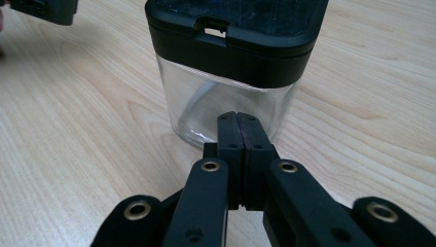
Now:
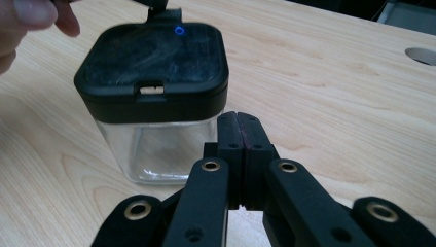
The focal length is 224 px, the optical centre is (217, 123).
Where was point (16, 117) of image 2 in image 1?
[82, 65]
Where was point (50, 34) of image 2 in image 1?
out of view
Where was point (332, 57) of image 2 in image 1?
[404, 30]
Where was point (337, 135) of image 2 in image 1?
[416, 109]
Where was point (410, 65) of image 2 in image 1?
out of view
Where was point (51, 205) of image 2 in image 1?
[123, 145]
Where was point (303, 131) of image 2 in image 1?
[376, 101]
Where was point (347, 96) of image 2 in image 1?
[425, 71]
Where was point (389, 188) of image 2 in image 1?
out of view
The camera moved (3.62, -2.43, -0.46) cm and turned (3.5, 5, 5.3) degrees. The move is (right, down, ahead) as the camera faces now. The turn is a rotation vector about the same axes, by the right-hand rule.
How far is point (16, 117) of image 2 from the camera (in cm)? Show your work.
Same point in image 1: (82, 65)
Lens distortion: small
With the camera's turn undone = (82, 65) rotated by (-3.5, -5, -5.3) degrees = (51, 91)
Shift in x = 51 - 16 = 35 px
Pixels from centre = 51 - 217 = -166 px
Depth = (focal length * move right - pixels from centre * move ahead) / shift = (224 * 3.62 - (-166) * (-0.46)) / 35 = (810.88 - 76.36) / 35 = 734.52 / 35 = 21.0 cm
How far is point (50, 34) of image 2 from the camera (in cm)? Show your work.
Same point in image 1: out of view, so can't triangulate
Depth ≈ 32.1 cm
